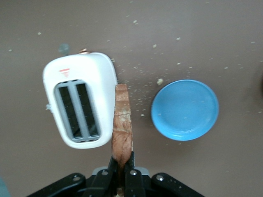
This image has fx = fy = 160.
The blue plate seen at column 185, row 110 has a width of two hundred one millimetres.
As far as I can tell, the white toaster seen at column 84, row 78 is three hundred thirty-two millimetres from the camera.
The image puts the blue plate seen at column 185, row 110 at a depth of four hundred ninety-eight millimetres.
